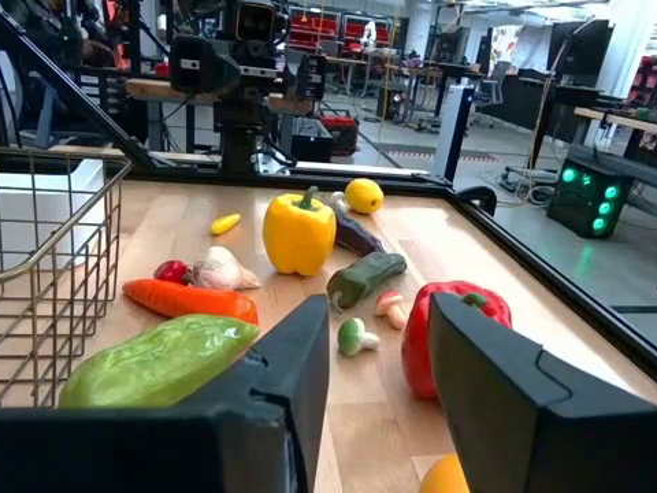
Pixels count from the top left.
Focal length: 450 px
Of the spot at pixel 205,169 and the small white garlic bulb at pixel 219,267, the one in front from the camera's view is the small white garlic bulb at pixel 219,267.
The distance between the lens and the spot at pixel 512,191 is 3391 millimeters.
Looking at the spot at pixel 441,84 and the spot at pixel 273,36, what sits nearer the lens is the spot at pixel 273,36.
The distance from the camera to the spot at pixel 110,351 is 260 millimeters.
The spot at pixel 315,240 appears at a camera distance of 448 millimeters.
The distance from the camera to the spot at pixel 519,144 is 3955 millimeters.
